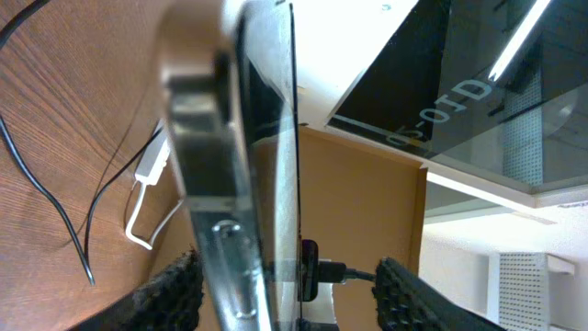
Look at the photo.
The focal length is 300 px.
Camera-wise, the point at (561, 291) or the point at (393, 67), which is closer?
The point at (393, 67)
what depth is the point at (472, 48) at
637 mm
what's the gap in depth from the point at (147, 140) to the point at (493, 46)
108 mm
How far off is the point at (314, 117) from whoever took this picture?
1006 mm
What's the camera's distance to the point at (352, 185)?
1015 mm
